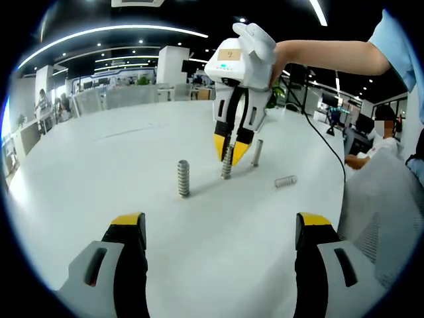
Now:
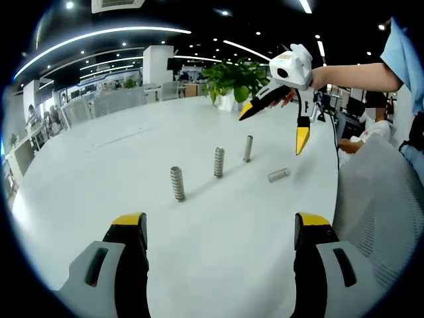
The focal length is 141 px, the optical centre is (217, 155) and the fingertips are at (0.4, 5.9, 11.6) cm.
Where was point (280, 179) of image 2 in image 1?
[286, 185]
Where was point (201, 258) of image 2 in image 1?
[201, 257]
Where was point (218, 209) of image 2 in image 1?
[222, 209]
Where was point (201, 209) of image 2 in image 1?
[205, 207]
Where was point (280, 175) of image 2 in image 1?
[287, 182]
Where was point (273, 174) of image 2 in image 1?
[280, 180]
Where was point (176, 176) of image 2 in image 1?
[183, 170]
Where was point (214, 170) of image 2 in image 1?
[222, 171]
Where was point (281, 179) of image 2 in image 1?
[288, 186]
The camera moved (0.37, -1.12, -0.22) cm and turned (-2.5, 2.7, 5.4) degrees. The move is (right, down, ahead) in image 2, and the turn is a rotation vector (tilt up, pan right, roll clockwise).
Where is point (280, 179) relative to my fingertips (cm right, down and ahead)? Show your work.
In image 1: (286, 185)
Lens distortion: small
Without the rotation = (286, 185) rotated by (2.5, -2.7, -5.4) degrees = (280, 172)
Parallax in y = 172 − 179 = -7 px, too small to triangulate
Estimated depth ≈ 25.6 cm
Right of the camera ≈ 12.5 cm
Down from the camera ≈ 4.8 cm
Offset = (right, down, depth) − fingertips = (12.5, 4.8, 25.6) − (0.4, 5.9, 11.6) = (12.1, -1.1, 14.0) cm
Between the fingers? no
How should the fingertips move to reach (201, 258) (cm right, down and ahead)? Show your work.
In image 1: (201, 257)
Lens distortion: too large to triangulate
Estimated depth ≈ 12.7 cm
Right of the camera ≈ -1.7 cm
Down from the camera ≈ 11.7 cm
Offset = (right, down, depth) − fingertips = (-1.7, 11.7, 12.7) − (0.4, 5.9, 11.6) = (-2.1, 5.8, 1.1) cm
Between the fingers? no
